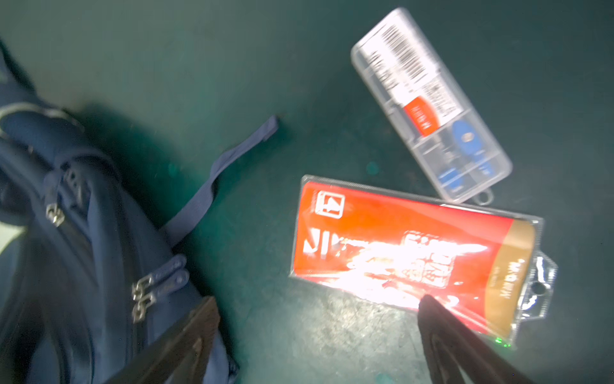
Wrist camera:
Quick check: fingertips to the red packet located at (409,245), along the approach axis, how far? The red packet: 6.5 centimeters.
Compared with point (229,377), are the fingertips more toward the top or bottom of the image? The fingertips are closer to the top edge than point (229,377).
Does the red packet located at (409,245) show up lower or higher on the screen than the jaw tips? The red packet located at (409,245) is higher in the 2D image.
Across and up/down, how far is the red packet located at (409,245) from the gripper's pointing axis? Move the gripper 7.5 centimeters to the right and 2.4 centimeters down.
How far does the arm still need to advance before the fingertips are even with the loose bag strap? About 13.5 centimeters along the axis.
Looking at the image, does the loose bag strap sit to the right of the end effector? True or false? false
